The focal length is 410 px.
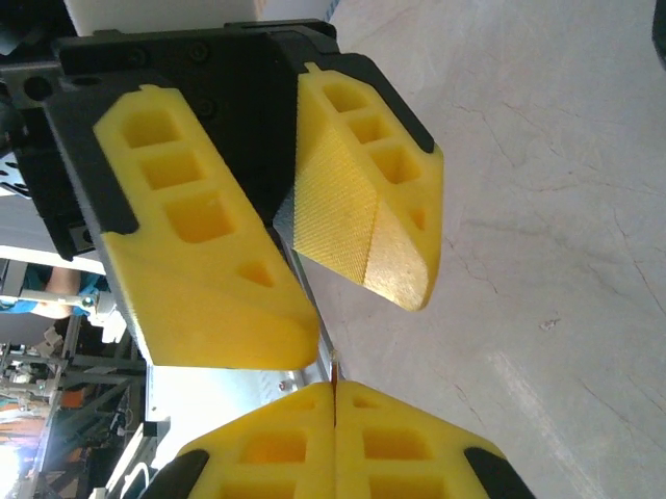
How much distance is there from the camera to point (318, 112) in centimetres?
10.3

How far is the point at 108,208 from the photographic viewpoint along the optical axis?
7.0 cm

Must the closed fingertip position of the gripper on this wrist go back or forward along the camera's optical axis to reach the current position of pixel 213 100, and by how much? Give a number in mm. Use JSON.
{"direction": "forward", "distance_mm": 26}

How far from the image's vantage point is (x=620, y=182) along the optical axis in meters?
0.21

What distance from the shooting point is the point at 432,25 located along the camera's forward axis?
376 millimetres

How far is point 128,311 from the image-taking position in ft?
0.24

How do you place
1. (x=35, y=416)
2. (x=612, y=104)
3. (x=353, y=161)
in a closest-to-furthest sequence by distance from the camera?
1. (x=353, y=161)
2. (x=612, y=104)
3. (x=35, y=416)

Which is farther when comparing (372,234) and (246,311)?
(372,234)

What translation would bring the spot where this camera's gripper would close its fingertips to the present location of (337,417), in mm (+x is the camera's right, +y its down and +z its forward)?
(0, -5, -20)

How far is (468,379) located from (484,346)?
0.02 meters

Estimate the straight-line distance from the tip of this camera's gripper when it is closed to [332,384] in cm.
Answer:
0.8

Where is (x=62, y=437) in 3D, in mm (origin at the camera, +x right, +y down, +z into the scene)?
(-1742, 1224, 2659)

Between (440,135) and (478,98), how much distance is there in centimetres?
3.9

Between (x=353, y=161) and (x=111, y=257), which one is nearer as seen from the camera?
(x=111, y=257)

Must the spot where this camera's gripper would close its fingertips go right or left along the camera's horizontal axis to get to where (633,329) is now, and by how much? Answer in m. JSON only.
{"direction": "right", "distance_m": 0.143}

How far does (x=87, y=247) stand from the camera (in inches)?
5.08

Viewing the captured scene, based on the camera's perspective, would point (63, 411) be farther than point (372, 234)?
Yes

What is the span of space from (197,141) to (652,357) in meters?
0.21

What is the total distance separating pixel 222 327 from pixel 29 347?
3.51m

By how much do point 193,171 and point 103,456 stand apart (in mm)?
3363

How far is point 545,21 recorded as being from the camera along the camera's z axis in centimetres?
27.4

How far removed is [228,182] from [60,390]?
10.657 ft

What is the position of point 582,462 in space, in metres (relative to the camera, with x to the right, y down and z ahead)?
(0.123, 0.103, 0.197)

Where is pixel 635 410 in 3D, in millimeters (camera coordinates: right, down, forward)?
(140, 73, 184)

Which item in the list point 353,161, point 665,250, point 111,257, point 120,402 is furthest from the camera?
point 120,402

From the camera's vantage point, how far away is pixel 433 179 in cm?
9.7

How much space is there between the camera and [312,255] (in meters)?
0.13
